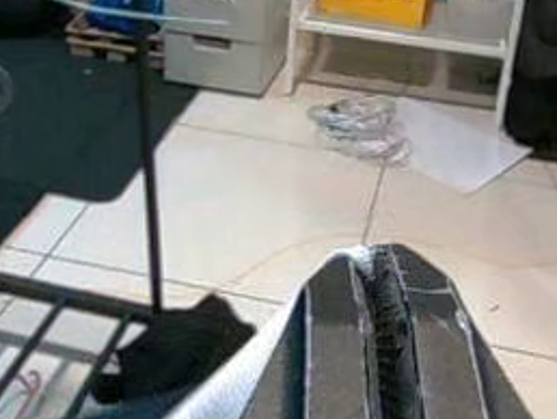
camera-to-point at column 411, row 411 distance (centimeters):
8.1
the point at column 154, row 294 depth (centimeters):
129.0
farthest of the point at column 331, row 273 and the point at column 46, row 402:
point at column 46, row 402
camera-to-point at column 460, row 335 distance (centimeters):
8.8
distance between the point at column 46, row 402 and the point at column 454, row 331 (centimeters):
128.7
